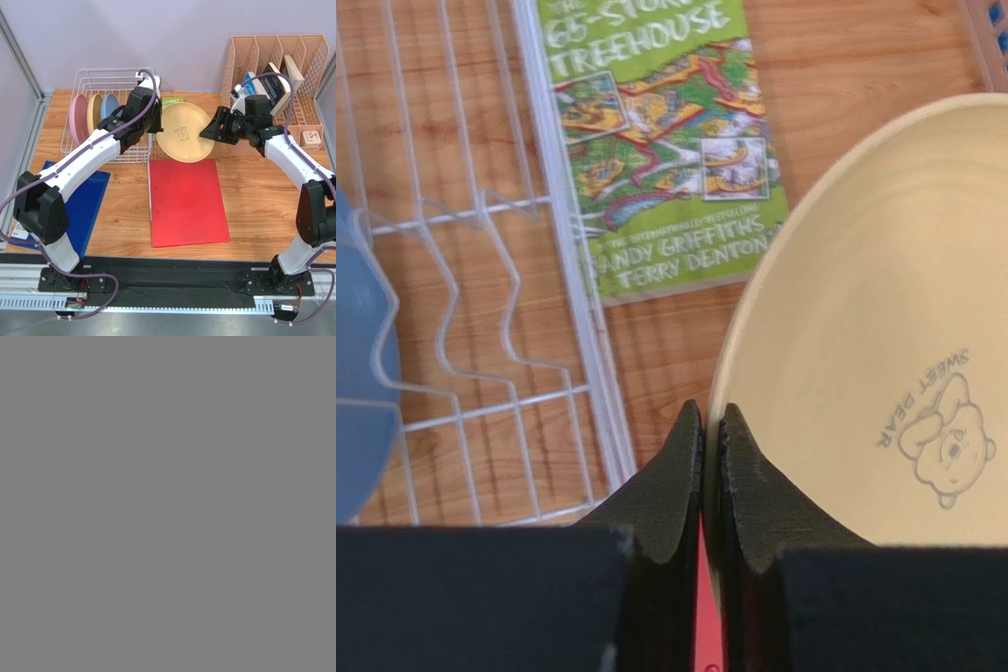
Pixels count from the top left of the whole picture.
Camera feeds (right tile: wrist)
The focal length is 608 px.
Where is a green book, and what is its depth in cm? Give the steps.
Pixel: (664, 140)
Edge pixels: (566, 153), (765, 116)
Apparent size = √((765 - 566)² + (153 - 116)²) = 202 px
Actual size ≈ 12.0 cm
Depth = focal length × actual size / apparent size = 608 × 12.0 / 202 = 36.1 cm
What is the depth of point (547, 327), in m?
0.356
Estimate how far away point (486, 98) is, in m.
0.370
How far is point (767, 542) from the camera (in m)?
0.070
